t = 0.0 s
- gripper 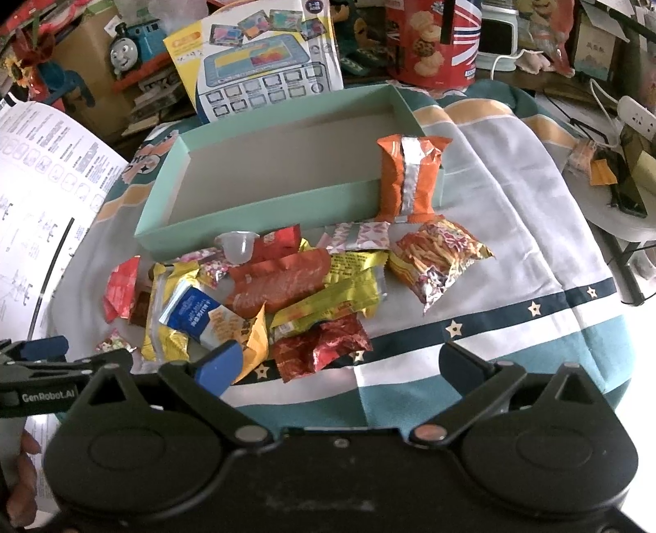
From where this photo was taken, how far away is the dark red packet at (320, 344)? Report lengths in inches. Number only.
9.6

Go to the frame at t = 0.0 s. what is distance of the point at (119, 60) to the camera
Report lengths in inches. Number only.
18.5

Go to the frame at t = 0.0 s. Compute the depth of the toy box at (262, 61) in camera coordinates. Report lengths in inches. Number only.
17.8

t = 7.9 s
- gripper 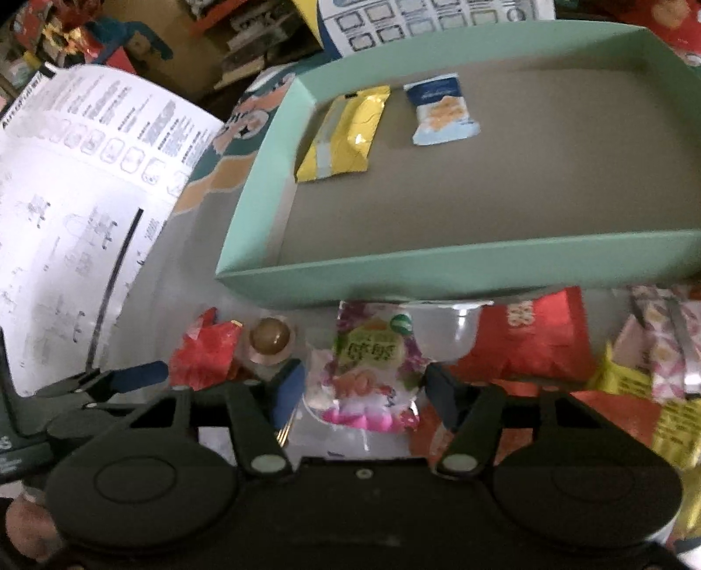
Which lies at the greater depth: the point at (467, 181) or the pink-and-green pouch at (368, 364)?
point at (467, 181)

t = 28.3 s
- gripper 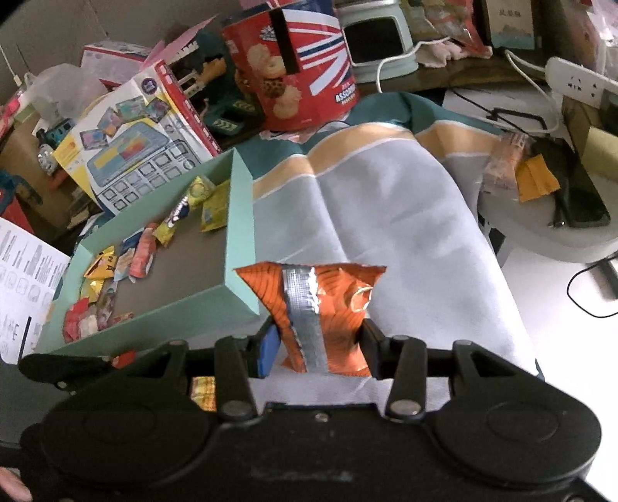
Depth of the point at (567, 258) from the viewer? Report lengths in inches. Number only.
10.0

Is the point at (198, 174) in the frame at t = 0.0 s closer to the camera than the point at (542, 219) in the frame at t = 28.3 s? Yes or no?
No.

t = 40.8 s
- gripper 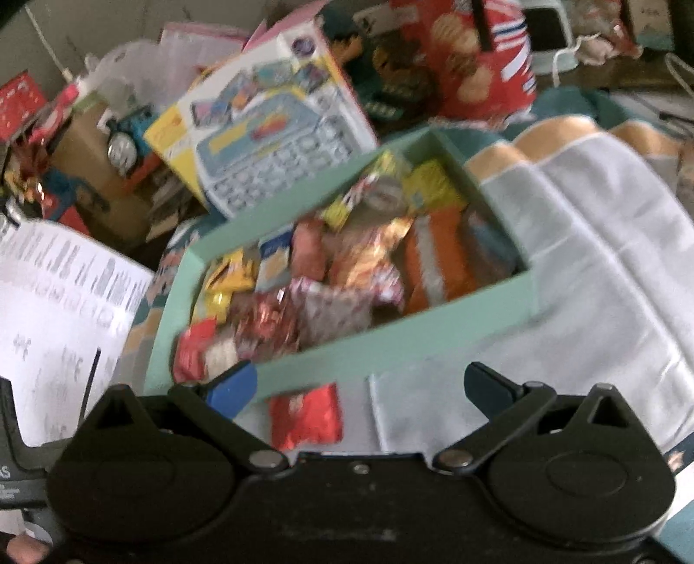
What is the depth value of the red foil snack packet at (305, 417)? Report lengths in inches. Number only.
9.2

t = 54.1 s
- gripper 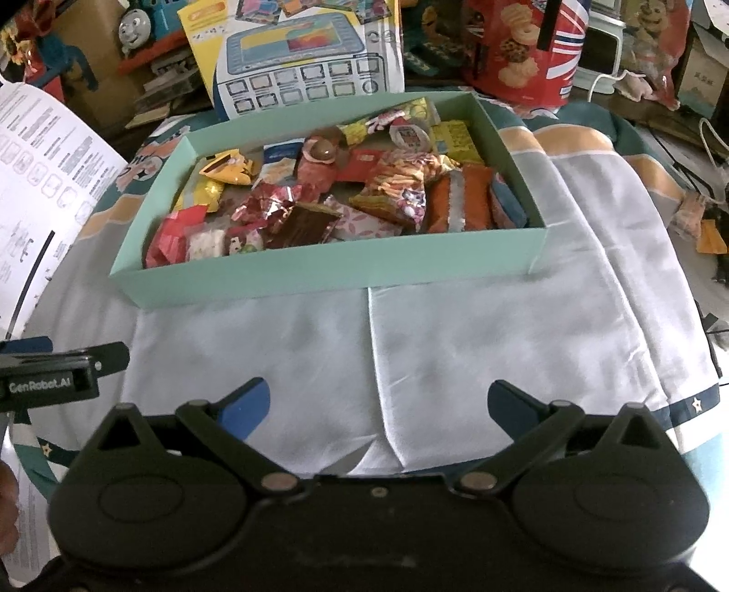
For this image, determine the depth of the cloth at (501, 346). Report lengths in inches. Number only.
9.4

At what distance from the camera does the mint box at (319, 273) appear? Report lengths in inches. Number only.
10.1

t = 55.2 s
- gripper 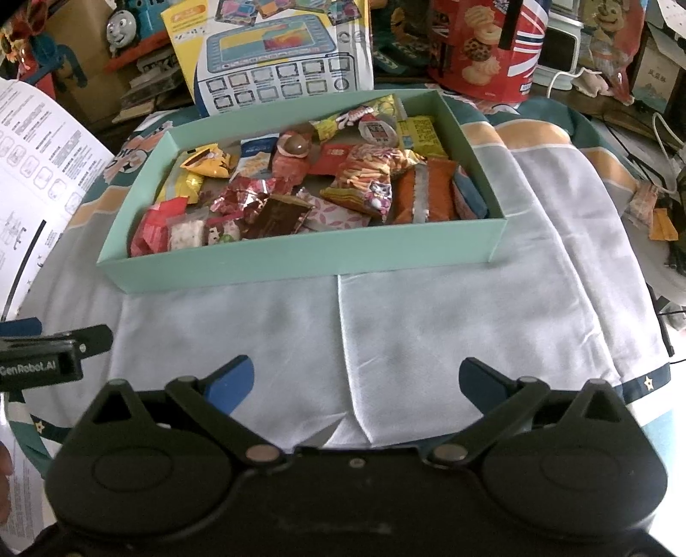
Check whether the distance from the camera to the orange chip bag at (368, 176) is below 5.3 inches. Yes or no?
No.

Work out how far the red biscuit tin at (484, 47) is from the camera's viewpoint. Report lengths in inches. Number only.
13.4

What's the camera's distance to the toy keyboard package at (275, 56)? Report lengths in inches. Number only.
15.0

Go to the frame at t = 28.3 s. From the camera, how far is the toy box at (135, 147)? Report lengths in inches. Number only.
16.5

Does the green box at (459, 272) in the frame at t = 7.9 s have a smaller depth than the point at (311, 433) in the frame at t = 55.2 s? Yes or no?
Yes.

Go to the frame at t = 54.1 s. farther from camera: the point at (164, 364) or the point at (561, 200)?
point at (561, 200)

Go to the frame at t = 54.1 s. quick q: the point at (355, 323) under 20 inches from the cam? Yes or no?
Yes.

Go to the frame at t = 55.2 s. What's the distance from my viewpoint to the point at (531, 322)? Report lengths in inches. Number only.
9.4

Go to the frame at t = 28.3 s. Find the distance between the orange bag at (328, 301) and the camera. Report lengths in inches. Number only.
4.7

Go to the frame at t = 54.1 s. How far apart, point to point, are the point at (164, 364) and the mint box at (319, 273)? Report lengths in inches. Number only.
6.4

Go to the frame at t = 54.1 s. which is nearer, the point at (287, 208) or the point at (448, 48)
point at (287, 208)

